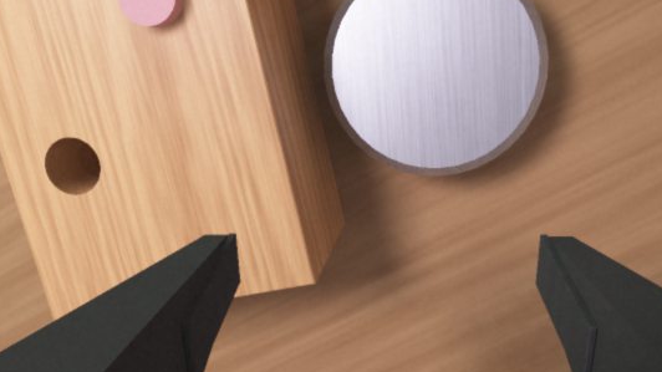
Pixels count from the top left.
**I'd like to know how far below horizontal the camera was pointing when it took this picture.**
75°

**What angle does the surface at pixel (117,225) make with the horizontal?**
0°

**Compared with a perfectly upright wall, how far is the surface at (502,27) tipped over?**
90°

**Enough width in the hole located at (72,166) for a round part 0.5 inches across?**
yep

